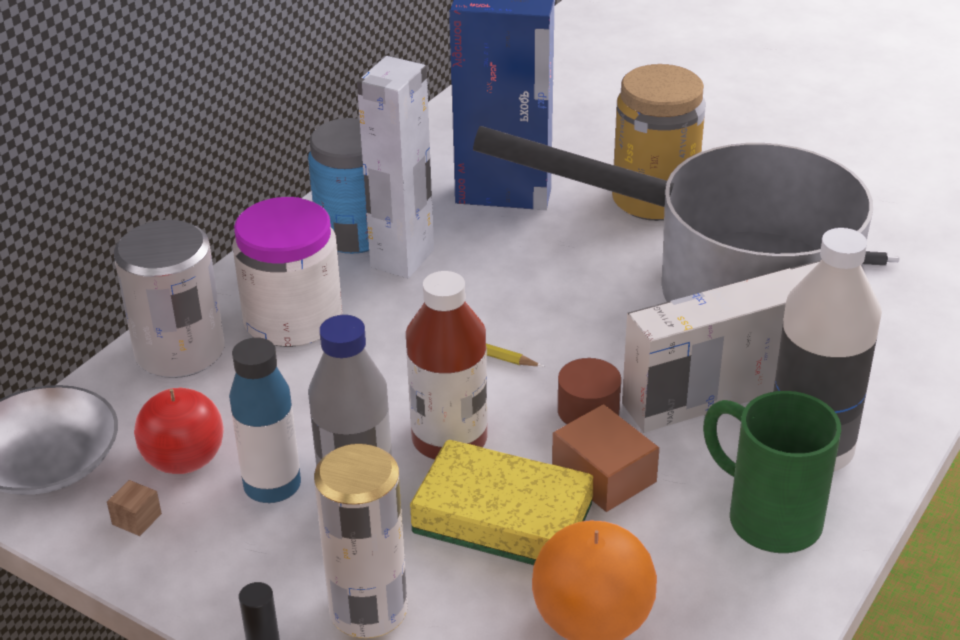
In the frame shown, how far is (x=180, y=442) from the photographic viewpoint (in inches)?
42.62

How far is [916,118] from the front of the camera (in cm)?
151.3

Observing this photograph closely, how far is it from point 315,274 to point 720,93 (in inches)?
22.21

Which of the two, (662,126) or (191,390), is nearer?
(191,390)

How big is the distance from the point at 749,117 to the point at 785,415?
54.3cm

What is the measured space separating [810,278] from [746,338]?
10.4 centimetres

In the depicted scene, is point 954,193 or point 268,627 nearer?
point 268,627

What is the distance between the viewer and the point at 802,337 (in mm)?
1044

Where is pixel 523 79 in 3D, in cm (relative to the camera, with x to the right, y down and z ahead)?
(3.8, -21.1, 130.9)

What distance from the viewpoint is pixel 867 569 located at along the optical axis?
1.03 meters

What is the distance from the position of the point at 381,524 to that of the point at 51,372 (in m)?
0.55

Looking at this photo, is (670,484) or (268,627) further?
(670,484)

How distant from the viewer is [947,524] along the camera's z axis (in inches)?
90.72

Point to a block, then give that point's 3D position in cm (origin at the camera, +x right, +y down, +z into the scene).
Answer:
[134, 507], at (-24.5, 13.3, 105.8)

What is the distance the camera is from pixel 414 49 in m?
1.71

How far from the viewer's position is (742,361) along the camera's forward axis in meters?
1.14

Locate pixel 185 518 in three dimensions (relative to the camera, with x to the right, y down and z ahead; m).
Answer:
(-0.214, 0.144, 1.084)

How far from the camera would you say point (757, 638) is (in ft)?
3.25

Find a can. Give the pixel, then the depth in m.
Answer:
(362, 539), 0.931 m
